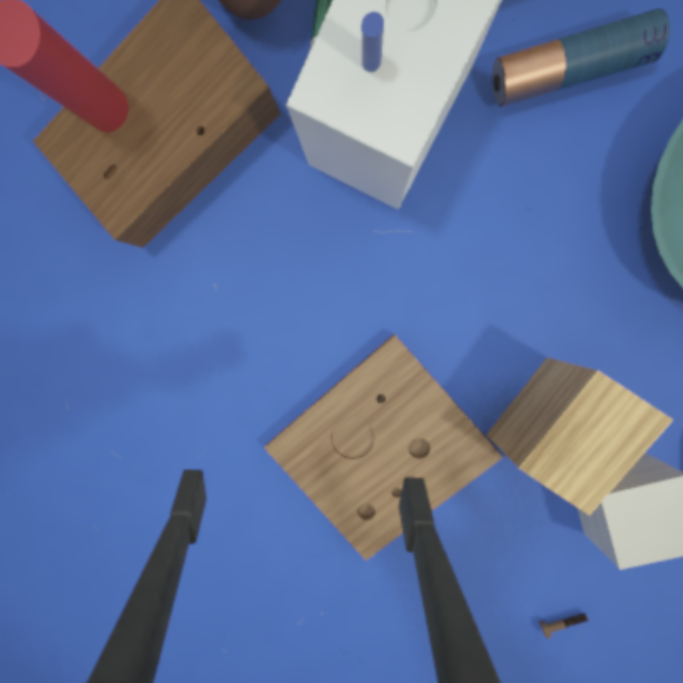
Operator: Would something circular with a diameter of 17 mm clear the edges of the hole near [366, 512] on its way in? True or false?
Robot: false
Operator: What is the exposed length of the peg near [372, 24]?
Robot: 24 mm
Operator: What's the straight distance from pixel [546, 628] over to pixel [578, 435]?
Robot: 137 mm
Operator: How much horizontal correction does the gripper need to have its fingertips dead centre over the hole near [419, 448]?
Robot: 54 mm
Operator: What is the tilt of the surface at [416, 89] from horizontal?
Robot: 0 deg
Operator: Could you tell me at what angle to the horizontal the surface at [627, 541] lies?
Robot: 0 deg
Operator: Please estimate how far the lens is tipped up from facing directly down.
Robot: 4 deg
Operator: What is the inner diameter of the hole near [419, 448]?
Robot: 12 mm
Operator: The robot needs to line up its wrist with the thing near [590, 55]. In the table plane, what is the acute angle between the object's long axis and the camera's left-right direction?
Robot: 13 deg
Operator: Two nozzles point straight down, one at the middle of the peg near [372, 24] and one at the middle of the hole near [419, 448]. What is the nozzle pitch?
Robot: 169 mm
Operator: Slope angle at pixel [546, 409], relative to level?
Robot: 90 deg
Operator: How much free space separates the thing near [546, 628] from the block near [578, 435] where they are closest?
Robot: 86 mm
